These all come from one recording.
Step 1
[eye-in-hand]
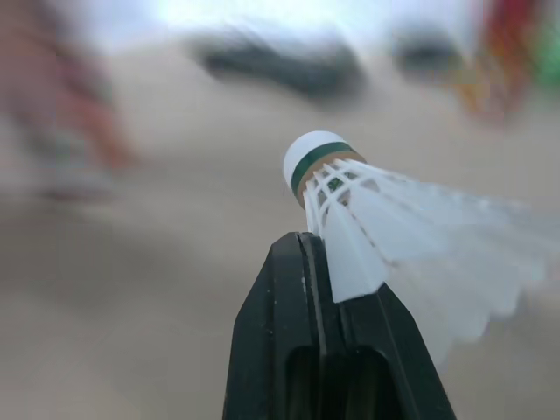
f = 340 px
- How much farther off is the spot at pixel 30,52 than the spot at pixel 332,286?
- 5.0 in
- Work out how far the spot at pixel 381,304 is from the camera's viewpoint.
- 2.5 in
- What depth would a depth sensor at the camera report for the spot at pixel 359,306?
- 2.5 in
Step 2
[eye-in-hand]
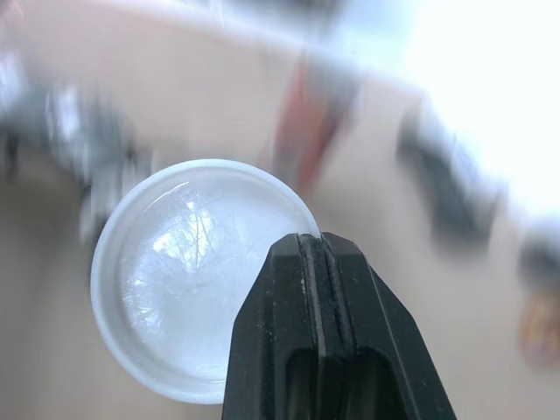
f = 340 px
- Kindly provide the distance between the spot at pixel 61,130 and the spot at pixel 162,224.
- 10.0 in
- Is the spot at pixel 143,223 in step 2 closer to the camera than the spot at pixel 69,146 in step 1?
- Yep
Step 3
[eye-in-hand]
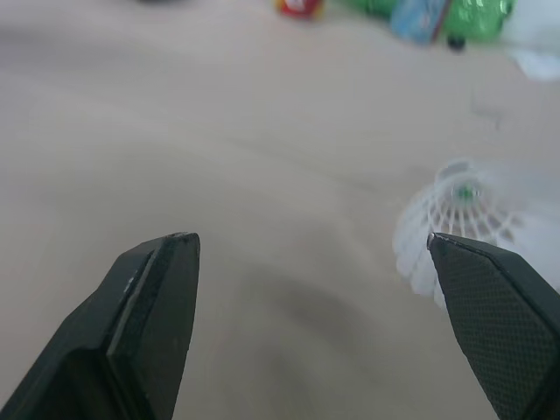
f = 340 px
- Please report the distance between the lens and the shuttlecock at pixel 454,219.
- 6.9 in
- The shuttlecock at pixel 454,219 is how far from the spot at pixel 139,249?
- 6.2 in
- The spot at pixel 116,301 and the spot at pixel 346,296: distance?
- 3.8 in
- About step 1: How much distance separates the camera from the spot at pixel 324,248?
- 3.0 in
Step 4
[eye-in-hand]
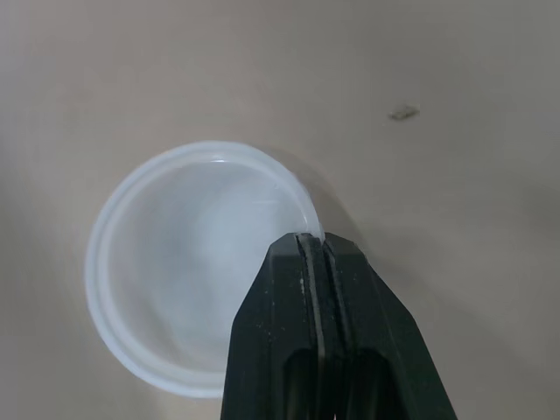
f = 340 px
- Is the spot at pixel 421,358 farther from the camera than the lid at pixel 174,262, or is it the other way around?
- The lid at pixel 174,262
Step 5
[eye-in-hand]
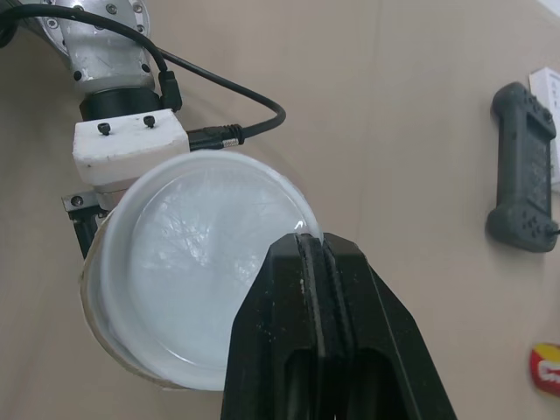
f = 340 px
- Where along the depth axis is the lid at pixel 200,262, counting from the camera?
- 4.3 in
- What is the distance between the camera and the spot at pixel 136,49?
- 8.3 in
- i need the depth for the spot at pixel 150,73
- 8.7 in
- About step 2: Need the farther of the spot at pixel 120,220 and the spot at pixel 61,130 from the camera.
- The spot at pixel 61,130
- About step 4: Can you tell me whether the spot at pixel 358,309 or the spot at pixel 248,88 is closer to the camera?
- The spot at pixel 358,309
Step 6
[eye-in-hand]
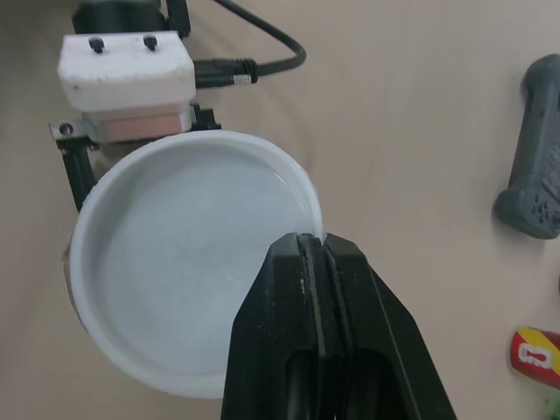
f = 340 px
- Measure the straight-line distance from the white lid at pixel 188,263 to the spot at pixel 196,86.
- 3.8 in
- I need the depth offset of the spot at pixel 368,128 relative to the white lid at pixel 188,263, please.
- 8.4 in
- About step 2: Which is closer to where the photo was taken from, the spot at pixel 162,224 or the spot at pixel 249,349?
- The spot at pixel 249,349
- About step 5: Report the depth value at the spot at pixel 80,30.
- 7.7 in
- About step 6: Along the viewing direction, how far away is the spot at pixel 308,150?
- 11.4 in
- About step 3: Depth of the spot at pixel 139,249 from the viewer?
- 3.0 in
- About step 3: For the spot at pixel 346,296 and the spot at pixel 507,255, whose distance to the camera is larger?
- The spot at pixel 346,296
